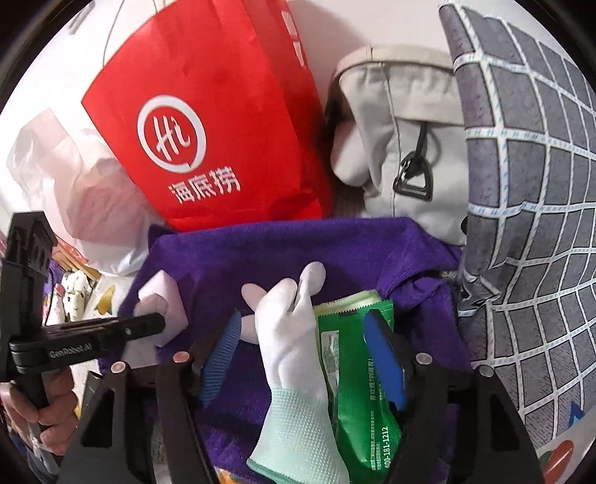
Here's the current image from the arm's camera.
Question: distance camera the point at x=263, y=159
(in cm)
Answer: 18.1 cm.

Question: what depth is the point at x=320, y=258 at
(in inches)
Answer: Its depth is about 8.6 in.

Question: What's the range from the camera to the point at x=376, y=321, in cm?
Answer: I'd say 10.2 cm.

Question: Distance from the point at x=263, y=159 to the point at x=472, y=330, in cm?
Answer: My estimate is 20.7 cm.

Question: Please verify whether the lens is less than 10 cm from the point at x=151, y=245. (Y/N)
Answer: N

